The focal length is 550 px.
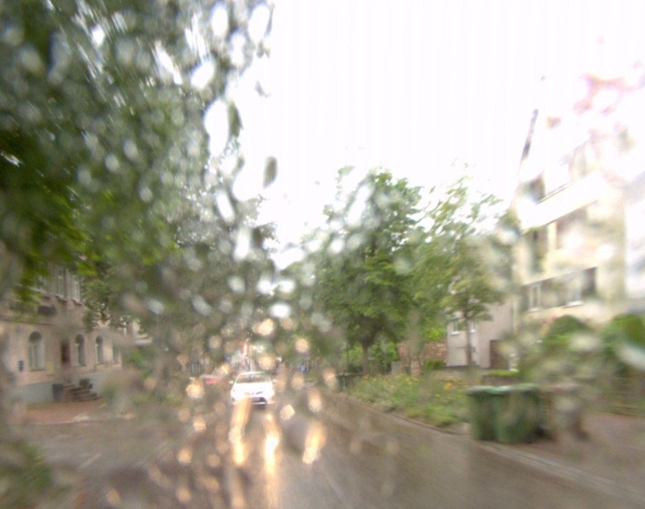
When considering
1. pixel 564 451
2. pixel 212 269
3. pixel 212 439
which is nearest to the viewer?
pixel 564 451

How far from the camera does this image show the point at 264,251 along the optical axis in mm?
26672

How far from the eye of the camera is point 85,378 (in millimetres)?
27231

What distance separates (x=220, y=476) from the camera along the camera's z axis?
796cm

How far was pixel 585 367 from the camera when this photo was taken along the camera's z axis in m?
18.6

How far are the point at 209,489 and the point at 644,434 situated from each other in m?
9.10

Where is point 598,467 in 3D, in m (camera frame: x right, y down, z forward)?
(4.16, 3.26, 8.52)

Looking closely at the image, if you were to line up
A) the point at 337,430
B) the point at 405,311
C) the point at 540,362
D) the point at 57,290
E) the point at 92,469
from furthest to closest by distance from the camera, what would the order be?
the point at 405,311 > the point at 57,290 > the point at 540,362 > the point at 337,430 > the point at 92,469

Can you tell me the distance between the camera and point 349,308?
27546mm

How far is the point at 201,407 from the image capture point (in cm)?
2018

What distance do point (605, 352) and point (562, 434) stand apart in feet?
20.3

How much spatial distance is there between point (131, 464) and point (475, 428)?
6.75 metres

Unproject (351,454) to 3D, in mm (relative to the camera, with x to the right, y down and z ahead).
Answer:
(505, 3666, 9802)

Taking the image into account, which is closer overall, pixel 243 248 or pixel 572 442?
pixel 572 442

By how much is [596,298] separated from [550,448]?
49.2 ft

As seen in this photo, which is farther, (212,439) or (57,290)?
(57,290)

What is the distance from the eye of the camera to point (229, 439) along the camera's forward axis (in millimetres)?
12291

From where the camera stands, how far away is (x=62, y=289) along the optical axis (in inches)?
1026

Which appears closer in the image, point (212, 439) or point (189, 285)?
point (212, 439)

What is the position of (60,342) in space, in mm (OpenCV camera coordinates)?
(-12568, 4040, 24677)

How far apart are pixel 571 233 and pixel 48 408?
23.6m

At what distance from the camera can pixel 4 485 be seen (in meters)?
5.61

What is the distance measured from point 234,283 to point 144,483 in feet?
51.6
